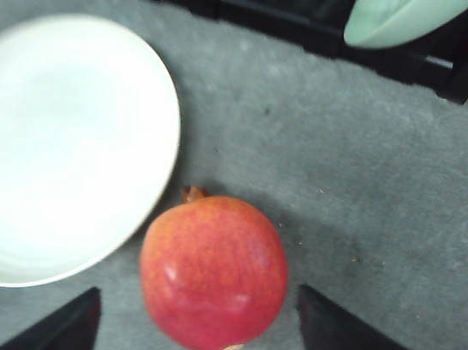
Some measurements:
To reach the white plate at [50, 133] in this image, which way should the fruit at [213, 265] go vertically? up
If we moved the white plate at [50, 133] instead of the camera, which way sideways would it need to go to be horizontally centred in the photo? right
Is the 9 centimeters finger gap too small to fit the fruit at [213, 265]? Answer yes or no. No.
